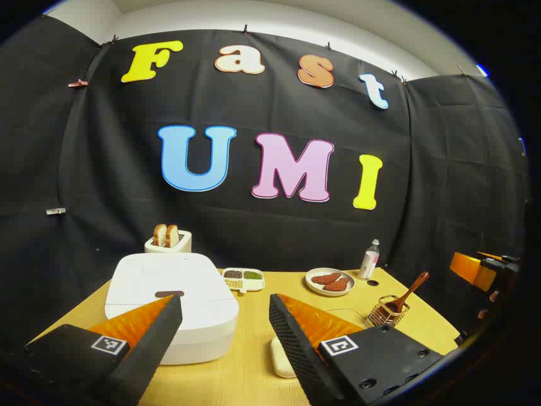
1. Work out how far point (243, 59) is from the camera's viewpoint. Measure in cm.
Somewhere near 72.4 centimeters.
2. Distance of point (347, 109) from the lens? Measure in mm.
830 millimeters from the camera.
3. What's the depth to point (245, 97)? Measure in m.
Somewhere near 0.765 meters.
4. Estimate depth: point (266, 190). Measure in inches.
About 32.7 inches.
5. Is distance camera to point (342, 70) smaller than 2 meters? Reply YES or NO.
YES
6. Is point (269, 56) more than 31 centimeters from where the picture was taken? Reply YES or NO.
YES
